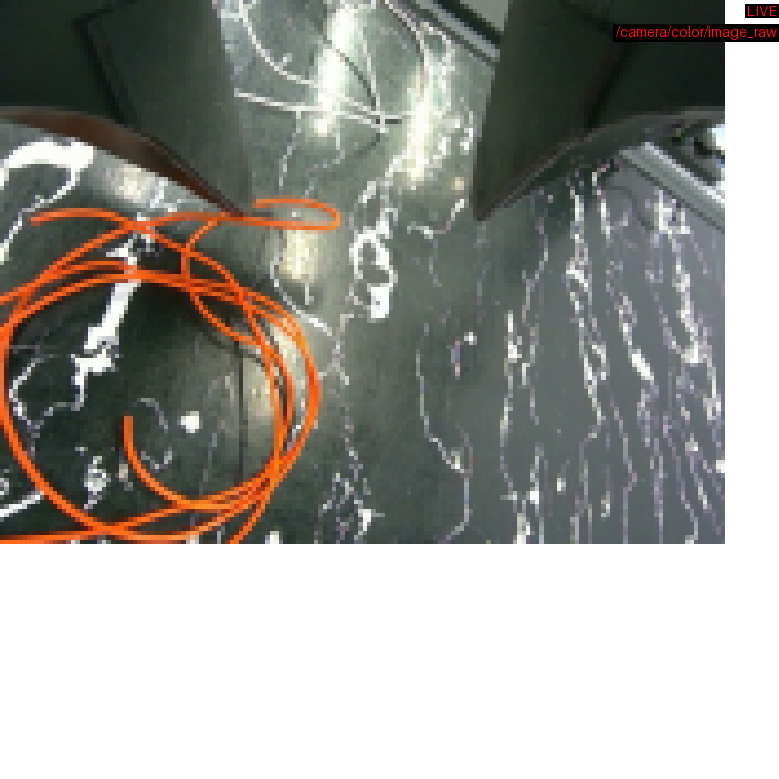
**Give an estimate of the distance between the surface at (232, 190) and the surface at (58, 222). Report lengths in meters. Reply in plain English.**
The segment joining the surface at (232, 190) and the surface at (58, 222) has a length of 0.064 m.

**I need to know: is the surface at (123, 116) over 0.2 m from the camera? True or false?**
false

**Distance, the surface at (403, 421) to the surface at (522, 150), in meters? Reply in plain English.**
The surface at (522, 150) lies at a distance from the surface at (403, 421) of about 0.128 m.

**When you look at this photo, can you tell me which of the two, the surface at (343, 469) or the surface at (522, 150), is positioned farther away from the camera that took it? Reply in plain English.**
Seen from the camera, of the surface at (343, 469) and the surface at (522, 150) the further one is the surface at (343, 469).

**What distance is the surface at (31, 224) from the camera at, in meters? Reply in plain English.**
The camera sees the surface at (31, 224) at a depth of 0.139 m.

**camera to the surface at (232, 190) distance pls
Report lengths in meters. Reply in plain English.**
The range from the camera to the surface at (232, 190) is 0.127 m.

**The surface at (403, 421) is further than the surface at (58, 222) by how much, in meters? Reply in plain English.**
The depth gap between the surface at (58, 222) and the farther surface at (403, 421) is 0.046 m.

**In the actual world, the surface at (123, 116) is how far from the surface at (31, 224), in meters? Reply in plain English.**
The segment joining the surface at (123, 116) and the surface at (31, 224) has a length of 0.097 m.

